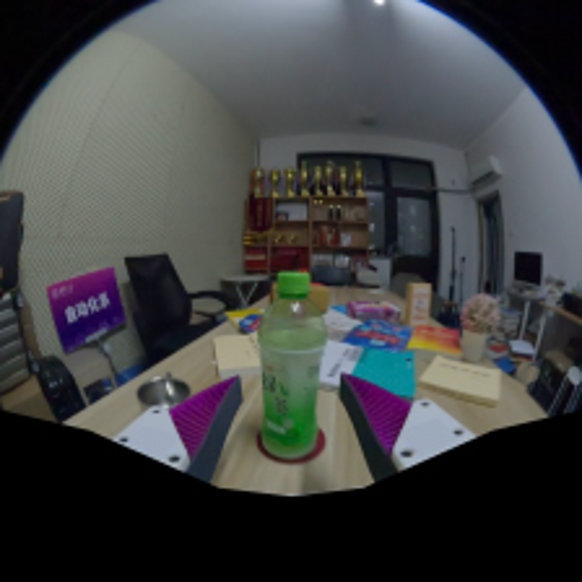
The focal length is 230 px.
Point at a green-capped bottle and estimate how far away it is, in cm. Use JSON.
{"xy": [292, 359], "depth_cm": 19.0}
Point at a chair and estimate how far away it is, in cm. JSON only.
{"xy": [172, 300], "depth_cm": 141.5}
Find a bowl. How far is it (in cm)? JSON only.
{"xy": [162, 393], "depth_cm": 24.7}
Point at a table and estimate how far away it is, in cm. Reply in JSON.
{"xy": [201, 370], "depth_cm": 42.0}
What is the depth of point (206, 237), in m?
2.35
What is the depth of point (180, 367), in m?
0.42
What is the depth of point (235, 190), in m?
2.83
